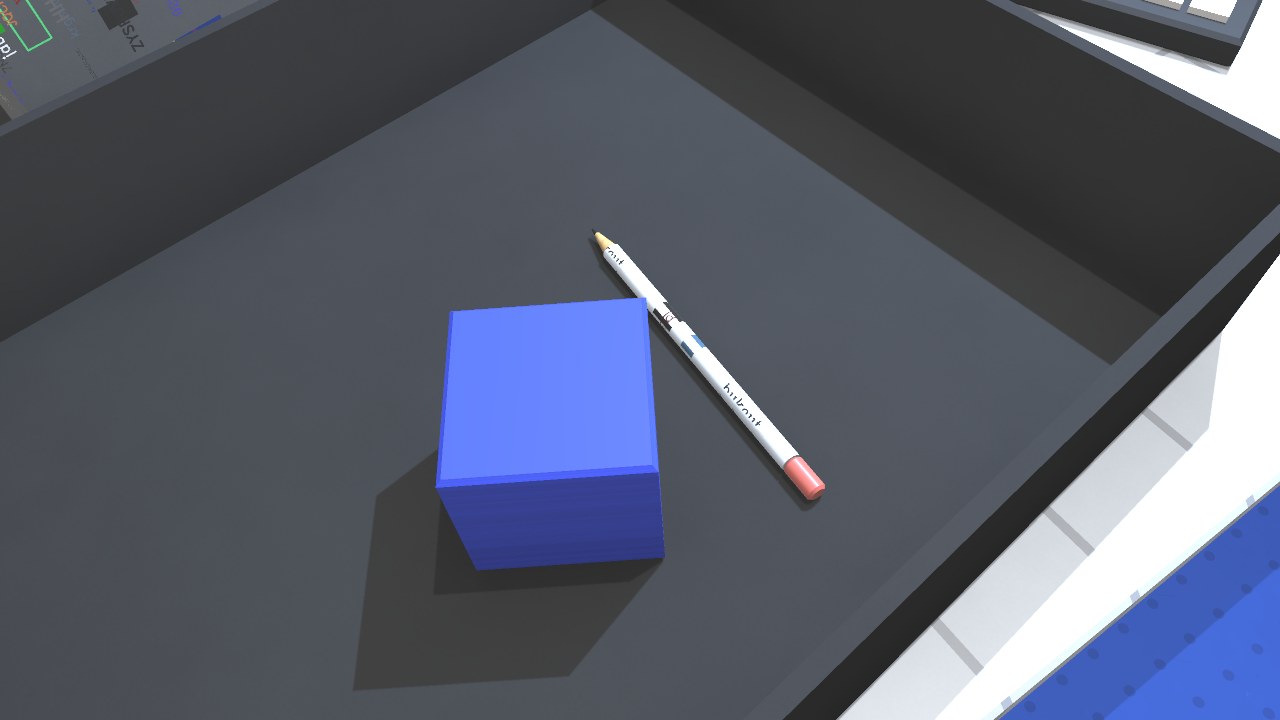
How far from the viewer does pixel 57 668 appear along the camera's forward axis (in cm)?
28.1

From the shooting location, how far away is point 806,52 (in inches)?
16.02

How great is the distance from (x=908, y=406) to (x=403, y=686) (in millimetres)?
180

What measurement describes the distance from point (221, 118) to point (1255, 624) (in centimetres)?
124.5

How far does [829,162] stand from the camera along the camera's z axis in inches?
15.08

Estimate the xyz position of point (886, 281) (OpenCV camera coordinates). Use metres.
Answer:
(0.090, -0.029, 0.347)

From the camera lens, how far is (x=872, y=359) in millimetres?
328

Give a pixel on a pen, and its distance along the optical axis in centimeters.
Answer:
(714,372), 32.0 centimeters

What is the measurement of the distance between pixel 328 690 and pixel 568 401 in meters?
0.110

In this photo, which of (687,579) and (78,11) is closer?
(687,579)

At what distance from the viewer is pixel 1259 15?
426 mm

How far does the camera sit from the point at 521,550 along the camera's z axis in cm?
28.0

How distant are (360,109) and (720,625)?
258mm

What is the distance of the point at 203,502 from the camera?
0.310 meters

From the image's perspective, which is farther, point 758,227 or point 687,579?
point 758,227

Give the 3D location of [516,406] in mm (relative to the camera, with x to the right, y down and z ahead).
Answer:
(-33, 12, 256)

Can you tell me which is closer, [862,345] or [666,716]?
[666,716]

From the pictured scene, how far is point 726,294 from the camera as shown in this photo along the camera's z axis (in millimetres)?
347
